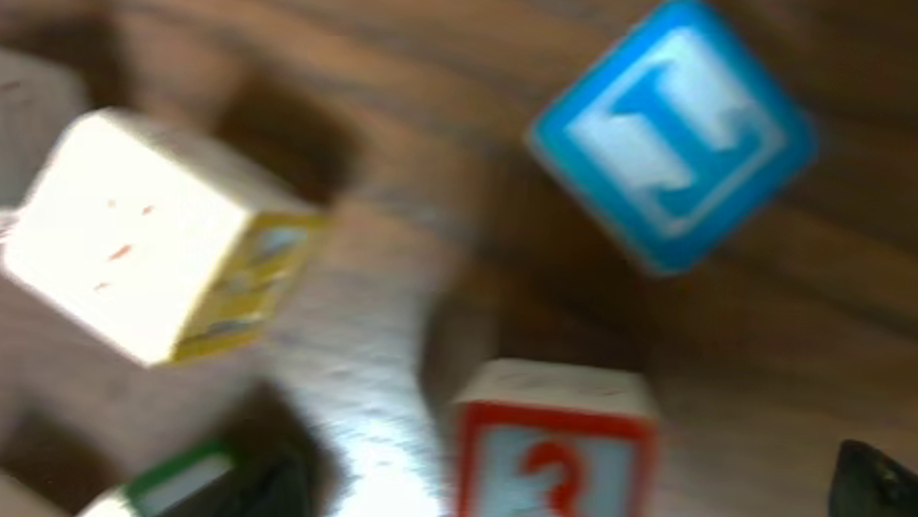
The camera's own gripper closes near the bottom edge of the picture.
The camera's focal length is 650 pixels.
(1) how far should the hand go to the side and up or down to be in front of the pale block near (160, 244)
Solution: Left 5.9 centimetres, then up 3.4 centimetres.
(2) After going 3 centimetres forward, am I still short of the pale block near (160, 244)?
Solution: Nope.
